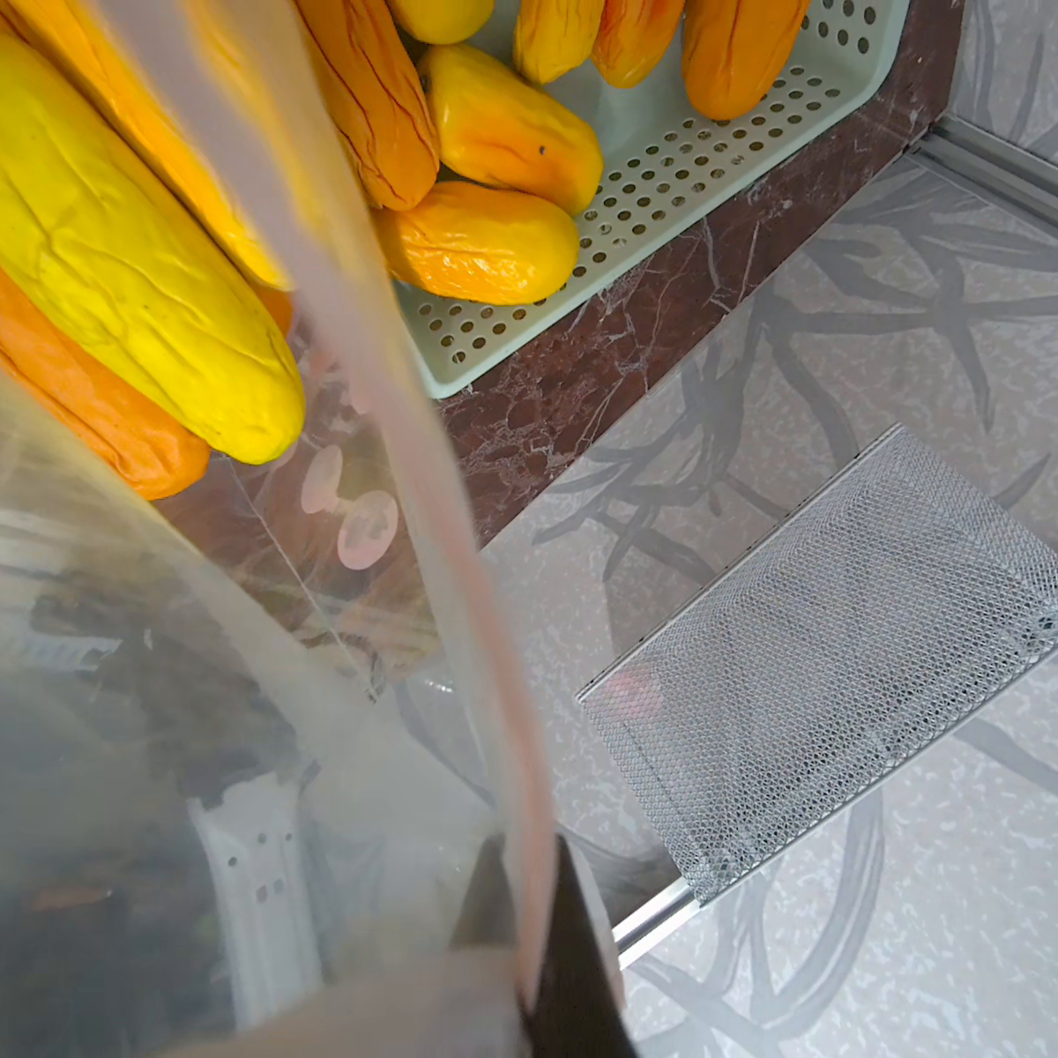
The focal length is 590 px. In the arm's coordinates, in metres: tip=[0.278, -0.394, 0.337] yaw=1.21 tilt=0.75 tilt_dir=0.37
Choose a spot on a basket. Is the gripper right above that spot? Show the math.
Basket: pixel (682, 160)
Where the gripper would land: (204, 246)
Gap right in the image ≈ 0.284 m
Gap up in the image ≈ -0.090 m, ignoring height (the point only appears above the landing spot because of the viewpoint)
Image right, in the arm's axes = (cos(yaw), sin(yaw)) = (cos(1.21), sin(1.21)) = (0.353, 0.936)
Image up, in the arm's axes = (-sin(yaw), cos(yaw)) = (-0.936, 0.353)
Move = gap right * image right + gap up * image up = 0.284 * (0.353, 0.936) + (-0.090) * (-0.936, 0.353) = (0.184, 0.234) m
New position = tip + move = (0.278, -0.394) + (0.184, 0.234) = (0.462, -0.160) m
Distance to move = sqrt(0.184^2 + 0.234^2) = 0.298 m
Lined up (within 0.02 m)? 0.298 >= 0.02, so no
